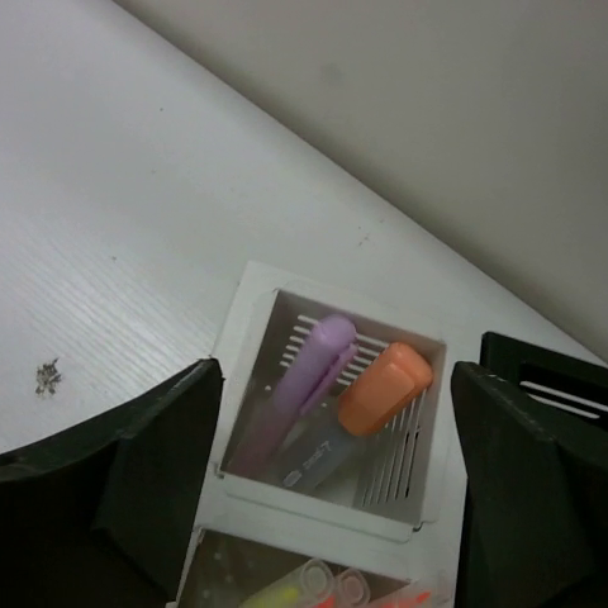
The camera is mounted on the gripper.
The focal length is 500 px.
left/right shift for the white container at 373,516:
Right 14mm
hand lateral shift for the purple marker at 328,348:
Left 2mm
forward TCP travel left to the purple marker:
32mm
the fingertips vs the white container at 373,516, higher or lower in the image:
Higher
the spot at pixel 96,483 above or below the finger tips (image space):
Below
